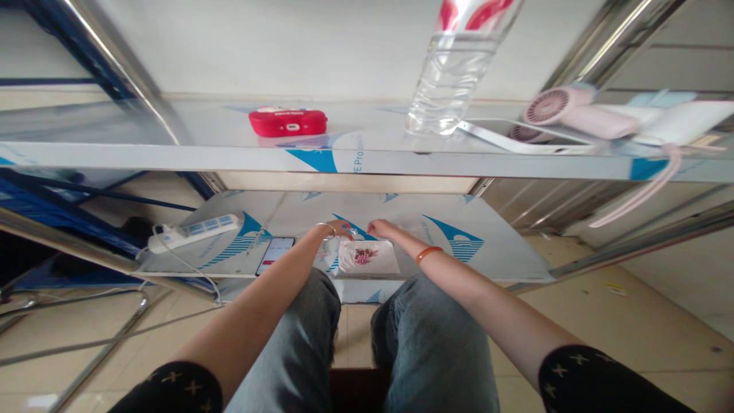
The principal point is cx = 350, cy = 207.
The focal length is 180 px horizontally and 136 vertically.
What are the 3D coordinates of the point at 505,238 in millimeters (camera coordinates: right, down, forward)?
(505, 132, 595)

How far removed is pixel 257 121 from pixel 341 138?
9.3 centimetres

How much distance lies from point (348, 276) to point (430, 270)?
271 millimetres

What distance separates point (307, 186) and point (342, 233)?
46.8 cm

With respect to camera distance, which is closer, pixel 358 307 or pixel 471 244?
pixel 471 244

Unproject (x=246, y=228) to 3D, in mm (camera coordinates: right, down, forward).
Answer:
(-365, 95, 641)

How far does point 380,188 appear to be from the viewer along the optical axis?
0.820 m

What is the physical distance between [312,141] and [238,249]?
0.544 m

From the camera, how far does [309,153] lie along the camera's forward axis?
18.3 cm

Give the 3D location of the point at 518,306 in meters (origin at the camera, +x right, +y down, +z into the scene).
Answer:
(0.180, 0.140, 0.196)

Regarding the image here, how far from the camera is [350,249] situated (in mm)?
571

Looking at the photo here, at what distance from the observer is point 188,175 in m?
0.744

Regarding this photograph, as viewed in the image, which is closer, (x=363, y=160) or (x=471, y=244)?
(x=363, y=160)

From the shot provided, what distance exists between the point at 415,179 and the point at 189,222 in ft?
2.939

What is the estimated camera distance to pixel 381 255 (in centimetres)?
56.1

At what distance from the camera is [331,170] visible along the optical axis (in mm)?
199

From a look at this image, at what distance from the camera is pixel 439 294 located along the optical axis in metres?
0.285

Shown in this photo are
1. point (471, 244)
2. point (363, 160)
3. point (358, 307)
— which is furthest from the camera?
point (358, 307)

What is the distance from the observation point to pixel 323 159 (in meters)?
0.189

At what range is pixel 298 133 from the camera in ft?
0.709

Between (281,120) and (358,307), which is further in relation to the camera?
(358,307)

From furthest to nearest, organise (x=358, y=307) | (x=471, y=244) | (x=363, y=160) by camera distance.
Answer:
(x=358, y=307)
(x=471, y=244)
(x=363, y=160)

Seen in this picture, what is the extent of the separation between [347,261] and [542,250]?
4.636 ft
